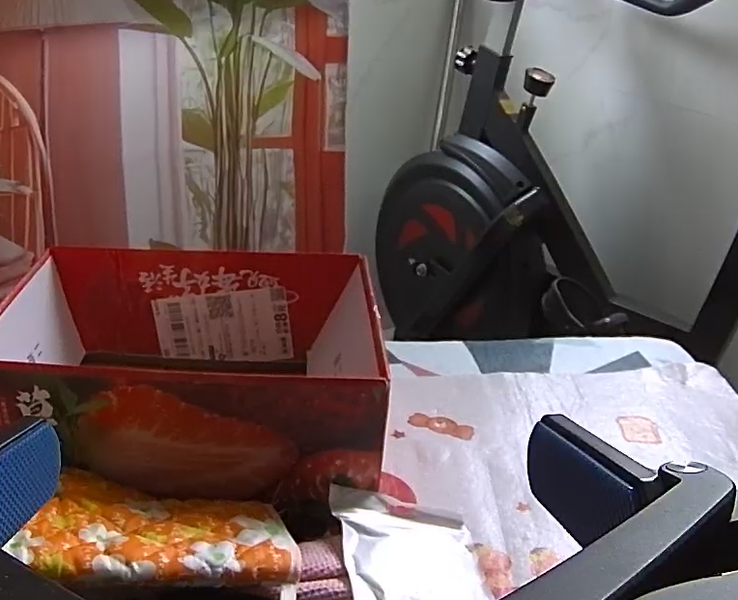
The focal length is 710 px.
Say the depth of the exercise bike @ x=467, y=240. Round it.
~137 centimeters
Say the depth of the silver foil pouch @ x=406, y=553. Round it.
~47 centimeters
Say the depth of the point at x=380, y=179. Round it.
~166 centimeters
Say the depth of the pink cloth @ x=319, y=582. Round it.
~43 centimeters
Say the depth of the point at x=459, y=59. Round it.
~129 centimeters
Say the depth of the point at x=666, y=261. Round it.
~132 centimeters
